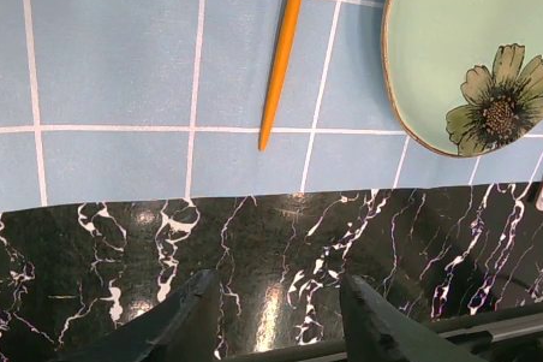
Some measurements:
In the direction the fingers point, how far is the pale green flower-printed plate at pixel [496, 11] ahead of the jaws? 23.5 cm
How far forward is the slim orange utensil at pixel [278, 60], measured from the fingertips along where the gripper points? 16.7 cm
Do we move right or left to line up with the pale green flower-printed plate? right
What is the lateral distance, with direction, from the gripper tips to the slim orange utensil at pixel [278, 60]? left 0.4 cm
